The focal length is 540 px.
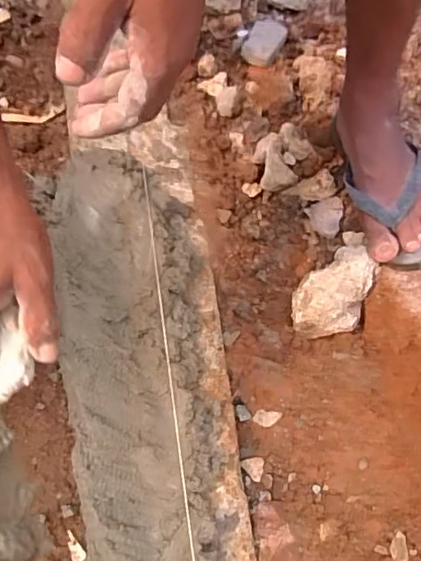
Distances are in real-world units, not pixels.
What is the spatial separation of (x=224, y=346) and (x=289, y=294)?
105 millimetres

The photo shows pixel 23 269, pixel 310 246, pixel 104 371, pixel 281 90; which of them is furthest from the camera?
pixel 281 90

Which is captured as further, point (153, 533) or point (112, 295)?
point (112, 295)

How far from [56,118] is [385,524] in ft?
2.326

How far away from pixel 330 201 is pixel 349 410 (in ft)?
0.917

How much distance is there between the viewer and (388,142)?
0.621 meters

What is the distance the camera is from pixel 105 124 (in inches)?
13.90

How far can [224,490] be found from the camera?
0.577m

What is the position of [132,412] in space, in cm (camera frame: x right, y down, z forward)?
(-8.7, 15.0, 60.2)

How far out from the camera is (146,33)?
1.036 ft

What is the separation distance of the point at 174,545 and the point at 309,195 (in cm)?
46.8

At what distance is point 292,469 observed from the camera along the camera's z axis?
607 mm

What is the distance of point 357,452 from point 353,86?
0.416 m

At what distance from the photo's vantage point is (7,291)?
376 millimetres

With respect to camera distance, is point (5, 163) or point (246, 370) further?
point (246, 370)

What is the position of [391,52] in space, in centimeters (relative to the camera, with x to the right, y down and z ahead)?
(18.5, -23.0, 56.0)

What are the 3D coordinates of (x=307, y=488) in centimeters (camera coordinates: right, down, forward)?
(11.2, 24.1, 58.9)

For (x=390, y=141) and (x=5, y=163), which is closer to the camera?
(x=5, y=163)

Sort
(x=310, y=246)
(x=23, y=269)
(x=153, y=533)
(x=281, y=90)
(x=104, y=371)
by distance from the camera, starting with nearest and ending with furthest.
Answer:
(x=23, y=269)
(x=153, y=533)
(x=104, y=371)
(x=310, y=246)
(x=281, y=90)

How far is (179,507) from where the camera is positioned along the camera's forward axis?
539mm

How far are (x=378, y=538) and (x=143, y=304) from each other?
1.236ft

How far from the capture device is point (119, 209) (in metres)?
0.705

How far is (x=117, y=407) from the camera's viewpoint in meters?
0.603
